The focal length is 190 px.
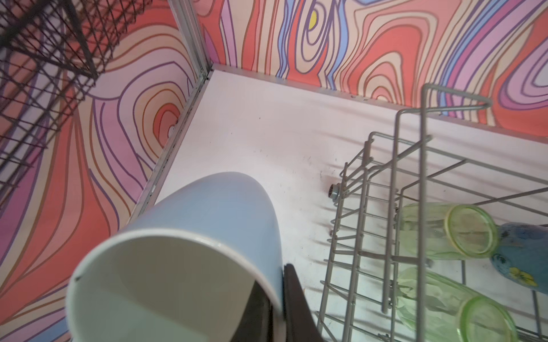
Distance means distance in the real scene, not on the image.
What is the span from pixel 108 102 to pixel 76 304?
0.331 metres

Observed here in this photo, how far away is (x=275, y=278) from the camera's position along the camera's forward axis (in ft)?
0.246

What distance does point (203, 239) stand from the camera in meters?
0.062

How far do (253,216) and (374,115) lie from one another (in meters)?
0.474

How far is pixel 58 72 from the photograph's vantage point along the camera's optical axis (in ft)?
0.765

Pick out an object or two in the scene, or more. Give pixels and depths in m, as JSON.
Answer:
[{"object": "light blue handled mug", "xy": [201, 231], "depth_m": 0.064}]

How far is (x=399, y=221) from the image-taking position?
1.035 feet

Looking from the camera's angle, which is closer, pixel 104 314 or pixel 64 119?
pixel 104 314

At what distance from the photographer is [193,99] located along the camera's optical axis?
50.1cm

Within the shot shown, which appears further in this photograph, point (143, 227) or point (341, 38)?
point (341, 38)

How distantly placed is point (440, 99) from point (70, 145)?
2.385 feet

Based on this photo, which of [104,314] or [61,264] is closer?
[104,314]

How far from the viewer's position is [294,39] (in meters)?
0.427

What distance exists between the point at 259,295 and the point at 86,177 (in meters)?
0.366

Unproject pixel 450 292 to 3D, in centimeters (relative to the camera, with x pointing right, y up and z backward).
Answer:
(20.4, -13.6, -22.3)

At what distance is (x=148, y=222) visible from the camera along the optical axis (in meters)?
0.066

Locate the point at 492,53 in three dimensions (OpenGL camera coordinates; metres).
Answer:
(0.415, 0.205, -0.365)

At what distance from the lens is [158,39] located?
1.223ft
